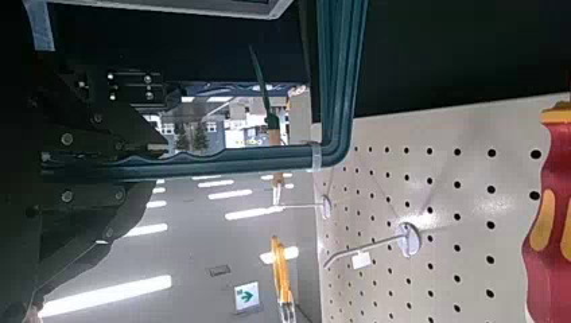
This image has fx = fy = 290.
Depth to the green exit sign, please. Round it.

3.02 m

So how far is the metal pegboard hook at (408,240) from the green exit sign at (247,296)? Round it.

3.05 m

